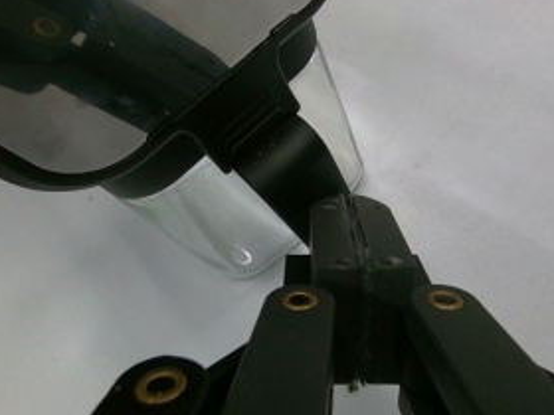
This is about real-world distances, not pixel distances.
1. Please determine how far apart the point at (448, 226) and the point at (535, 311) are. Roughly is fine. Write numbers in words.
Four centimetres.
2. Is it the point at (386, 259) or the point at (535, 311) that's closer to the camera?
The point at (386, 259).
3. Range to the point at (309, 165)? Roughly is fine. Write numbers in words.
Nine centimetres.
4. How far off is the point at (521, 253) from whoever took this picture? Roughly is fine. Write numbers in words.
Thirteen centimetres.
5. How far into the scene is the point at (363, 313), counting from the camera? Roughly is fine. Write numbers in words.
Seven centimetres.
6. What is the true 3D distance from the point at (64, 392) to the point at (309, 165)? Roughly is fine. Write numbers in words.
Fifteen centimetres.
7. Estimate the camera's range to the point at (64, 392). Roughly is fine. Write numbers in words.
Seventeen centimetres.
